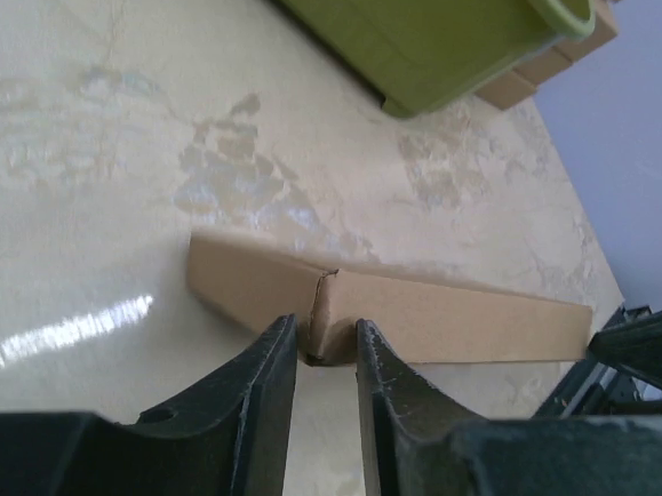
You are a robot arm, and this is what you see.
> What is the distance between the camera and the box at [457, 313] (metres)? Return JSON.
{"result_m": 0.184}
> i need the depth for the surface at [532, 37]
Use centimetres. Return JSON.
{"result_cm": 31.6}
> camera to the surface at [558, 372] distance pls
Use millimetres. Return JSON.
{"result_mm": 464}
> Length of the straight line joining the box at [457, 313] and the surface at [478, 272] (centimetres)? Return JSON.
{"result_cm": 26.5}
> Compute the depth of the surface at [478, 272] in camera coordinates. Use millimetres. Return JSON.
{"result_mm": 432}
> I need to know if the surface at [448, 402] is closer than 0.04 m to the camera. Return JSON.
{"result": false}
